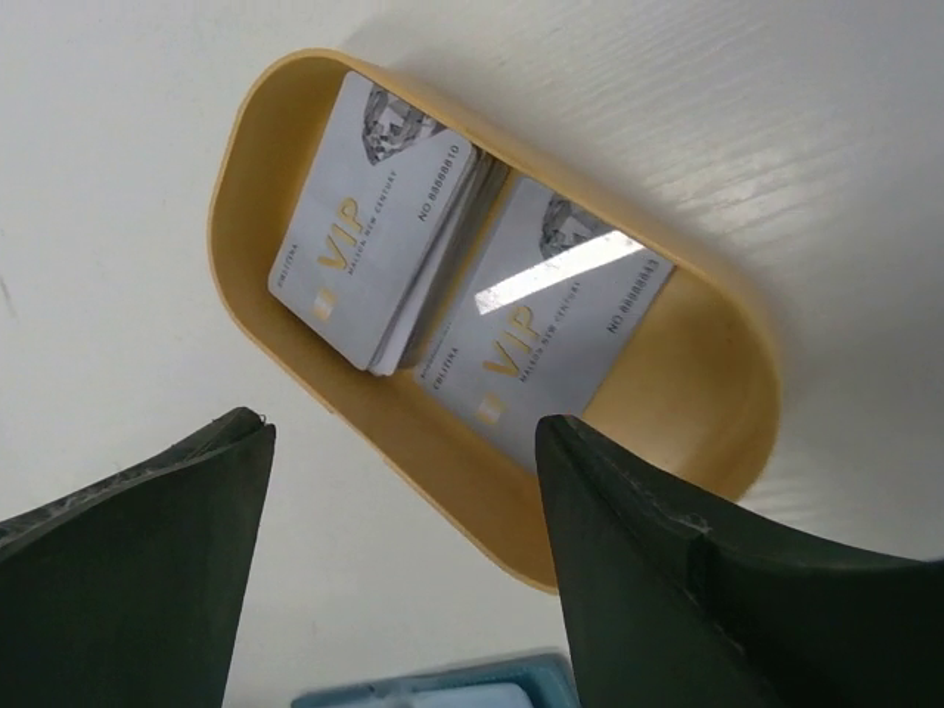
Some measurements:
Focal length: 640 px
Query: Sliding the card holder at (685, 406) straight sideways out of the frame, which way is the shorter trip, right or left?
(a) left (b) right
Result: b
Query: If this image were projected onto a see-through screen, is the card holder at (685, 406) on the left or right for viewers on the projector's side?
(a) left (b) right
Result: b
